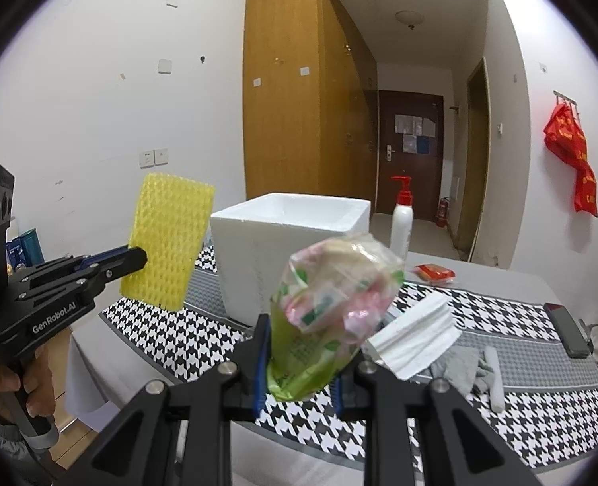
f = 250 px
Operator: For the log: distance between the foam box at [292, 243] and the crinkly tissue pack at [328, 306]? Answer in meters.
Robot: 0.188m
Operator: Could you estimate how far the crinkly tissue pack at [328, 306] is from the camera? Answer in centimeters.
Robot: 6.8cm
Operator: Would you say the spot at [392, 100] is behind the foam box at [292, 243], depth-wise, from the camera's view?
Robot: yes
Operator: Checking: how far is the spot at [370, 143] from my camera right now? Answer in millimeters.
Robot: 2984mm
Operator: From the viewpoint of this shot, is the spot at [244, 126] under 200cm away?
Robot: yes
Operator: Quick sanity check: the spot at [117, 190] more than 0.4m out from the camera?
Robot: yes
